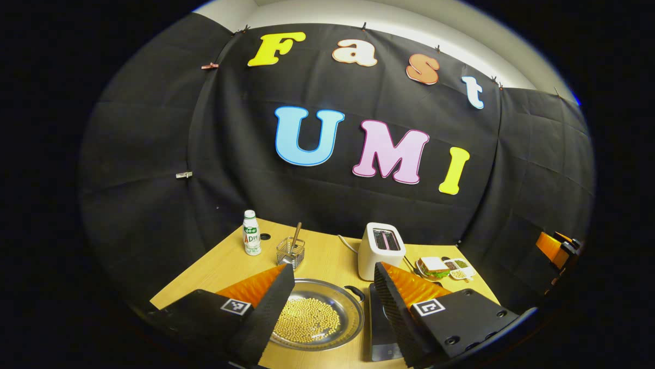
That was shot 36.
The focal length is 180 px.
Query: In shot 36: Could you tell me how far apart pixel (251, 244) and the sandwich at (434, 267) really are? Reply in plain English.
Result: A straight line from pixel (251, 244) to the sandwich at (434, 267) would be 27.4 inches long.
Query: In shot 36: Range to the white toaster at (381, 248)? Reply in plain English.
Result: The camera sees the white toaster at (381, 248) at a depth of 19.4 inches.
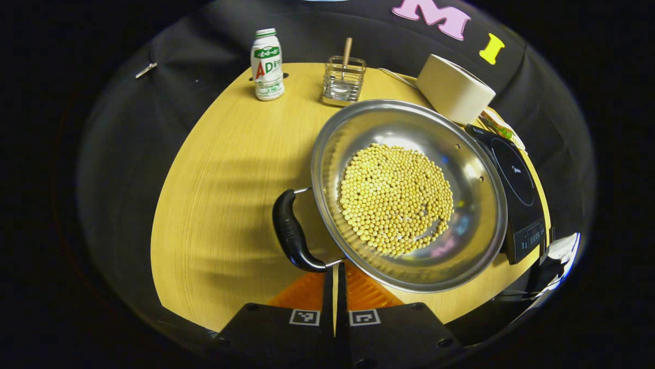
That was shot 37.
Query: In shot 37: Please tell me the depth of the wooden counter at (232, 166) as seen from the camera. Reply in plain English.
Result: Measured from the camera, the wooden counter at (232, 166) is 9.2 inches away.
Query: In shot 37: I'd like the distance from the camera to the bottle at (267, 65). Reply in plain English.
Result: From the look of it, the bottle at (267, 65) is 9.6 inches from the camera.
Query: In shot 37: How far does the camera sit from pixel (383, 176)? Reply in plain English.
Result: Pixel (383, 176) has a depth from the camera of 9.3 inches.
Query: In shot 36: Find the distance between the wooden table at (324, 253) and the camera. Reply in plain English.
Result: The distance between the camera and the wooden table at (324, 253) comes out to 26.8 inches.
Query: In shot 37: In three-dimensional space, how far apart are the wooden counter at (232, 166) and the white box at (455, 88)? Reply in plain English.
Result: The real-world distance between the wooden counter at (232, 166) and the white box at (455, 88) is approximately 19.2 inches.
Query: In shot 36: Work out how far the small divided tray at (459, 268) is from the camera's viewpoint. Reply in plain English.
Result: Along the camera's viewing axis, the small divided tray at (459, 268) is 20.2 inches out.
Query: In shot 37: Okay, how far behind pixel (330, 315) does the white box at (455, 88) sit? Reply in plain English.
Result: Relative to the camera, the white box at (455, 88) is deeper than pixel (330, 315) by 7.7 inches.
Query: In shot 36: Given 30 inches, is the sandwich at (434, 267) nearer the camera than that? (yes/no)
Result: yes
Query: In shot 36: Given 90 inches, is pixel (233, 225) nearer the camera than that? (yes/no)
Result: yes
